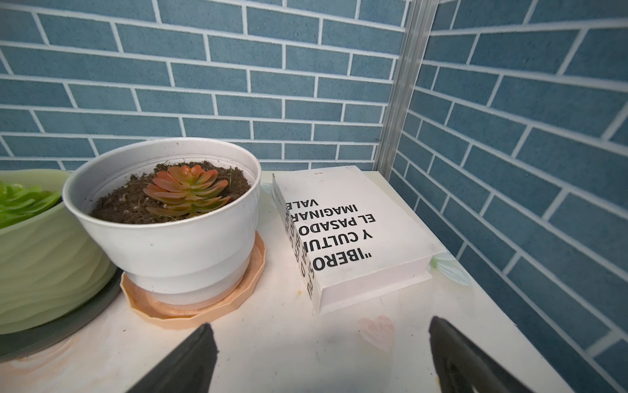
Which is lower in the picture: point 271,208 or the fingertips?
The fingertips
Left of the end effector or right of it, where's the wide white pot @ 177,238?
Left
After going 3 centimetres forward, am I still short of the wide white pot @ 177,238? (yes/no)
Yes
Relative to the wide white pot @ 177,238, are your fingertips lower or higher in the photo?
Lower
